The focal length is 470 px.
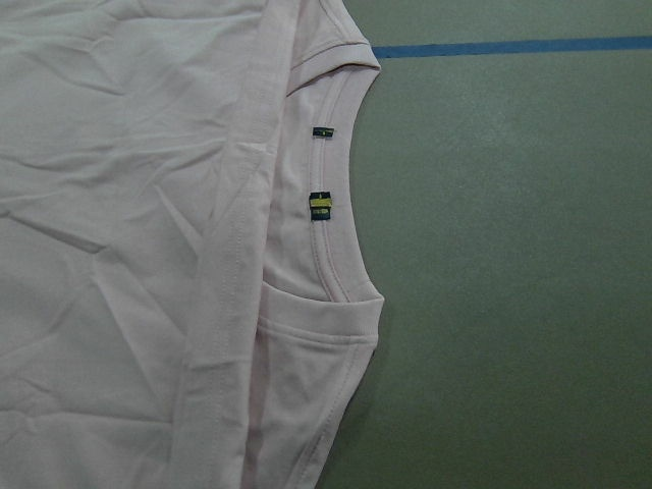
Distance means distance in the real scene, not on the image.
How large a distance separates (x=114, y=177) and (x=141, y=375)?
124 millimetres

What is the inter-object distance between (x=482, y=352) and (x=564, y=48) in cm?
20.2

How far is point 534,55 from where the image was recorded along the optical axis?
11.62 inches

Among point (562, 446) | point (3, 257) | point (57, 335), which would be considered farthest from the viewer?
point (3, 257)

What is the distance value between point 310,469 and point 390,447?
38 millimetres

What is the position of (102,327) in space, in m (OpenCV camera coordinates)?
(-0.120, 0.045, 0.250)

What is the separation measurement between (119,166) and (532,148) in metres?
0.25

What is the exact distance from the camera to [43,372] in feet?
0.80

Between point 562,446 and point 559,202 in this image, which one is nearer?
point 562,446

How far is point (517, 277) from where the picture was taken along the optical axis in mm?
239

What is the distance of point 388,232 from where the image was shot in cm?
25.7

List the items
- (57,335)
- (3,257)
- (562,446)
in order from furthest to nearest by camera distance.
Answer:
(3,257)
(57,335)
(562,446)

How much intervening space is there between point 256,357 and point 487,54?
23.3 cm

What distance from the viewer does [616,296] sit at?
230 millimetres

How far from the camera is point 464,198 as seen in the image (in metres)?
0.26

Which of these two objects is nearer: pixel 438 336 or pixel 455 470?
pixel 455 470

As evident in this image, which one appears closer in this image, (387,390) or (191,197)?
(387,390)

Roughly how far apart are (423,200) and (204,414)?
0.522 feet

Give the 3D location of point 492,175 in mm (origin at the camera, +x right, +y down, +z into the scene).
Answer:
(93, -38, 264)

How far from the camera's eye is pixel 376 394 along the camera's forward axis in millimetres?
223

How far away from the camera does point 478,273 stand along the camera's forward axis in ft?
0.79

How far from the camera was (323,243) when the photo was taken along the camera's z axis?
0.26m

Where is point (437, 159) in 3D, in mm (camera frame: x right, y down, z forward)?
(64, -48, 272)
